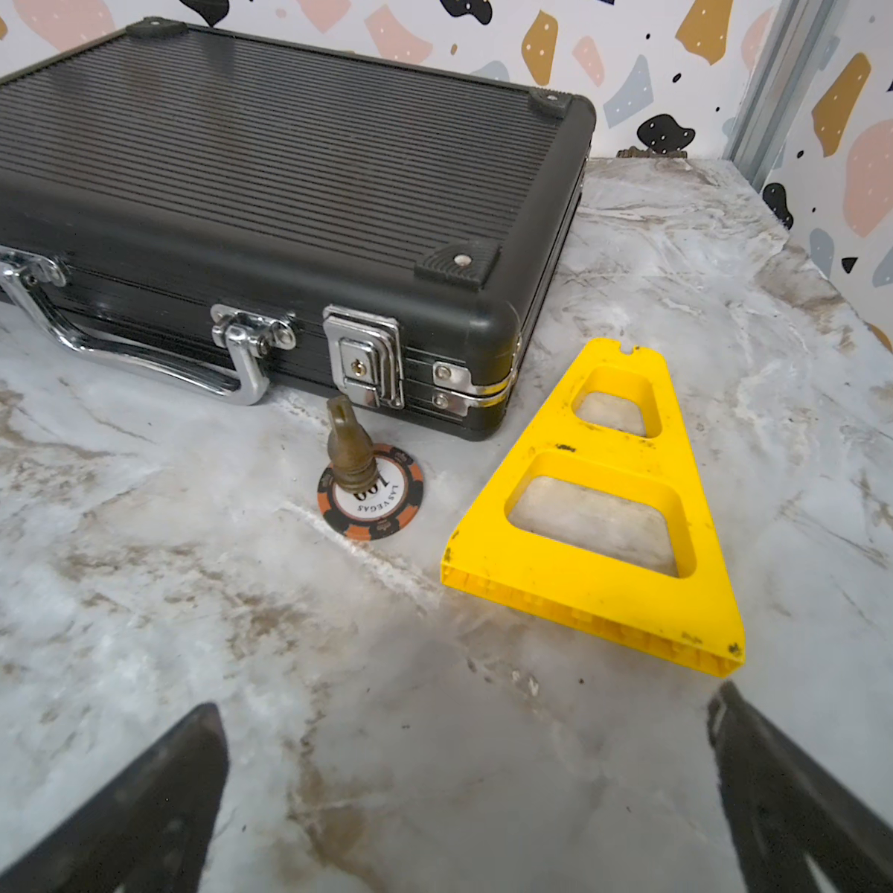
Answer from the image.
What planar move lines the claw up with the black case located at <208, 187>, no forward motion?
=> left 10.8 cm; up 8.3 cm
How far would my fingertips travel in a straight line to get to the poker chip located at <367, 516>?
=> approx. 10.0 cm
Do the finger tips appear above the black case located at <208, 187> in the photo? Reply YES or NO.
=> NO
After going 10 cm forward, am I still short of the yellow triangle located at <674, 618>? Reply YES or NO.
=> NO
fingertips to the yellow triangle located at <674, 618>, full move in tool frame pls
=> right 6.1 cm; down 2.6 cm; forward 5.3 cm
